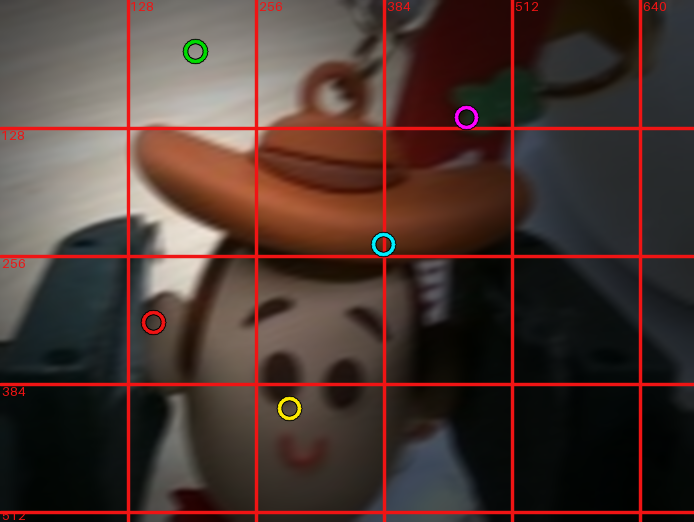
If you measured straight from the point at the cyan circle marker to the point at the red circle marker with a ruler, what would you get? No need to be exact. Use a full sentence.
The real-world distance between the point at the cyan circle marker and the point at the red circle marker is approximately 1 in.

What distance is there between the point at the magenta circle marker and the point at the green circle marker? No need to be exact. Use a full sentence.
In the real scene, the point at the magenta circle marker and the point at the green circle marker are separated by 9 in, point to point.

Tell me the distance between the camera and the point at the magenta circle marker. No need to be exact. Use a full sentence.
Along the camera's viewing axis, the point at the magenta circle marker is 6 in out.

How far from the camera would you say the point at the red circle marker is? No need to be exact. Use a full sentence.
Judging by eye, the point at the red circle marker is 4 in from the camera.

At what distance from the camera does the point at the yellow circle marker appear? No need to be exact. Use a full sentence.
Looking through the camera, the point at the yellow circle marker is about 3 in away.

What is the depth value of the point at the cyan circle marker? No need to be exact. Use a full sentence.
Looking through the camera, the point at the cyan circle marker is about 3 in away.

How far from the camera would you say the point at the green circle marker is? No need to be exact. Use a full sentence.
The distance from the camera to the point at the green circle marker is 14 in.

